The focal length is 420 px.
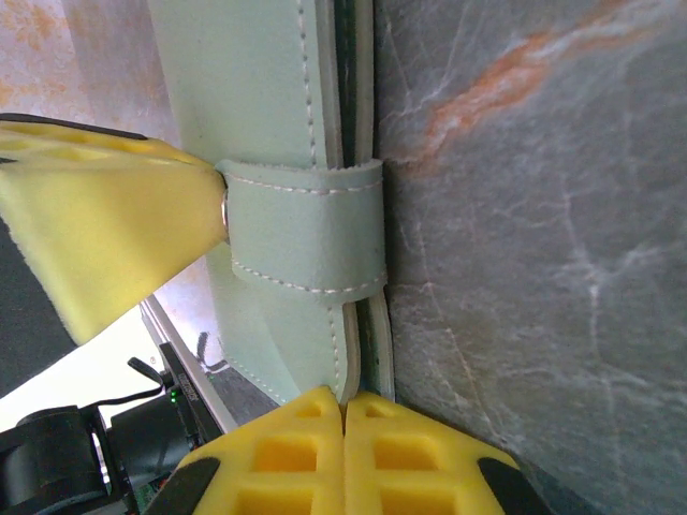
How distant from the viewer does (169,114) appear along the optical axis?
0.185 meters

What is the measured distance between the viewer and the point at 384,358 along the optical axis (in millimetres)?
84

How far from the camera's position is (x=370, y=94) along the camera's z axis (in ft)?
0.224

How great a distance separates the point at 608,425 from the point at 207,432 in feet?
1.112

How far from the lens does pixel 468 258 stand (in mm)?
63

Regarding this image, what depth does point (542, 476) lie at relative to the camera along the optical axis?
0.062m

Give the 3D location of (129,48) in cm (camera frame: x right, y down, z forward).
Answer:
(-11.5, -10.8, 21.9)

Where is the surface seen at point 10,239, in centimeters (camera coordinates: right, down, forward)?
(-5.7, -0.2, 7.0)

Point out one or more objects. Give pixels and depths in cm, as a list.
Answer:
- card holder (257, 96): 7.5 cm

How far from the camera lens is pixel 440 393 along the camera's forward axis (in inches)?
3.03

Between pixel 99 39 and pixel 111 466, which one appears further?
pixel 111 466

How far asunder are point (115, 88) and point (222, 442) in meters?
0.301

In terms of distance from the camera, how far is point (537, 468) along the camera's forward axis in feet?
0.205

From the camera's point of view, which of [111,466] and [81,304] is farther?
[111,466]

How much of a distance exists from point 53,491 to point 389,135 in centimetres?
35.1

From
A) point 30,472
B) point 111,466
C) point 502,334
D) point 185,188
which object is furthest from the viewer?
point 111,466

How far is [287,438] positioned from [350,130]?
5.3 centimetres

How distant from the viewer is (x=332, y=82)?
0.064m
